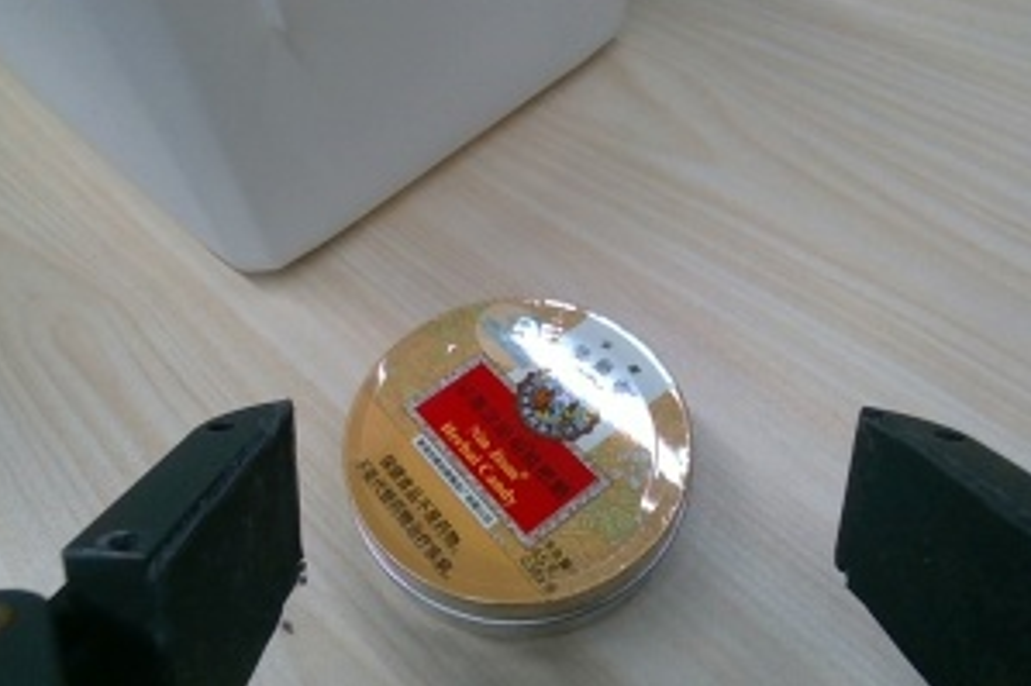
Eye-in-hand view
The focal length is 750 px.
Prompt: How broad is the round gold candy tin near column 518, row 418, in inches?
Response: 2.7 inches, roughly.

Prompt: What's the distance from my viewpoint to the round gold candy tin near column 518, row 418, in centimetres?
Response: Around 15.5 centimetres.

